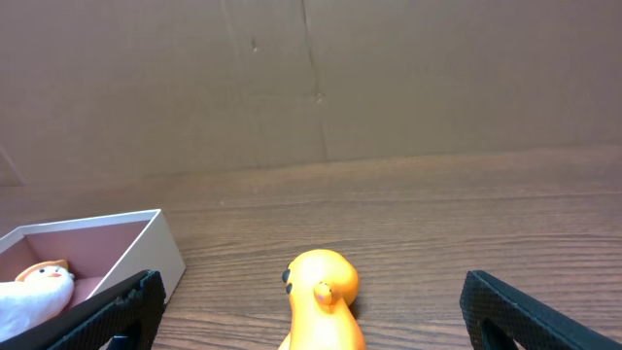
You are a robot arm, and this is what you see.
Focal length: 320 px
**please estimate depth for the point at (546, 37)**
approximately 48.1 centimeters

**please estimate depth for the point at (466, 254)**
approximately 35.2 centimeters

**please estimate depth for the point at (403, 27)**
approximately 50.9 centimeters

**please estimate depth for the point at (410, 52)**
approximately 52.4 centimeters

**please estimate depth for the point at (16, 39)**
approximately 62.8 centimeters

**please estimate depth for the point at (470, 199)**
approximately 44.3 centimeters

